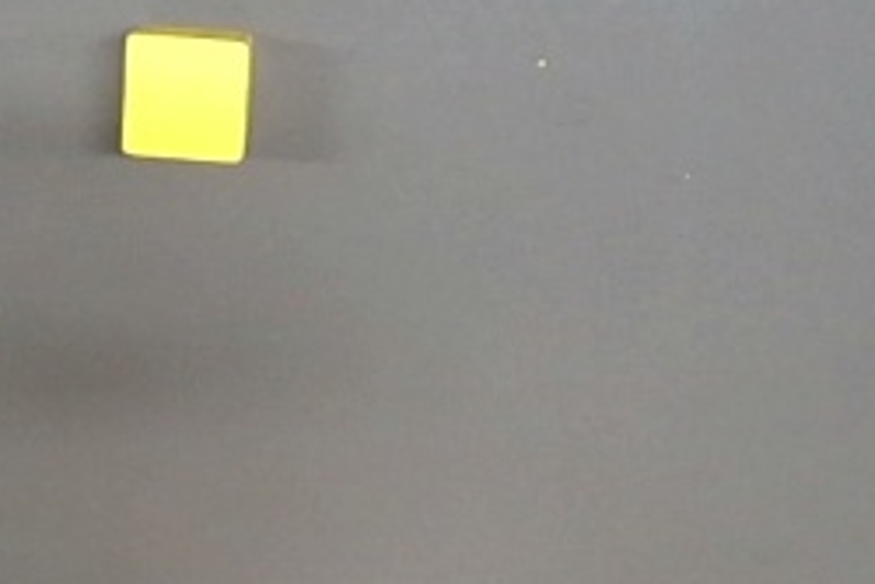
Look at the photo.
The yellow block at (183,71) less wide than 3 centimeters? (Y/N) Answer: N
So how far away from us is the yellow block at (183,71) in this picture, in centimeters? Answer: 54.0 centimeters
